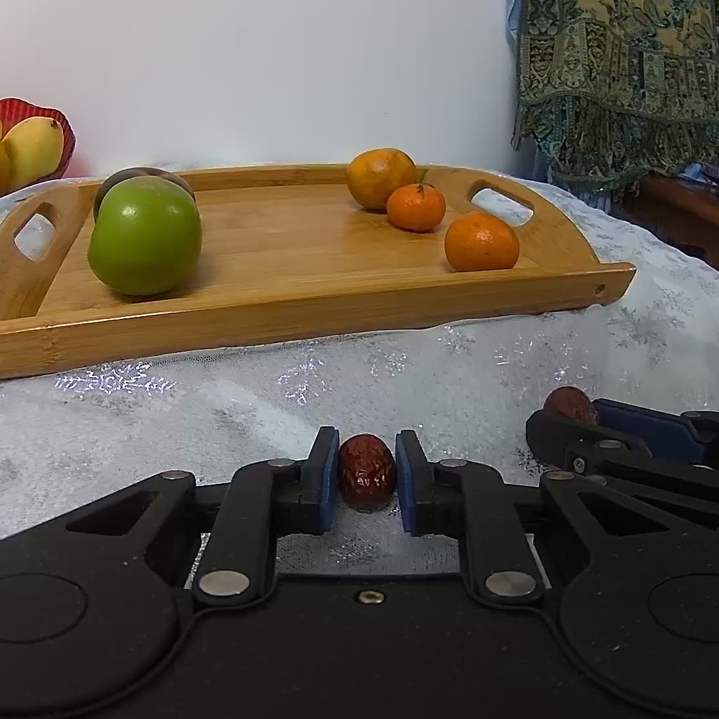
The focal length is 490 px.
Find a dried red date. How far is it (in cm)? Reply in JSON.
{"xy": [367, 479], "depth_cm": 12.8}
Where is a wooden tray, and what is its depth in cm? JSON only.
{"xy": [268, 317], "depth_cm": 20.3}
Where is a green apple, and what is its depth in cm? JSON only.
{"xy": [145, 237], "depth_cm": 20.1}
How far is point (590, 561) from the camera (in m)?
0.061
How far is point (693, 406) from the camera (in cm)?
20.7
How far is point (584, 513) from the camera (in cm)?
7.6
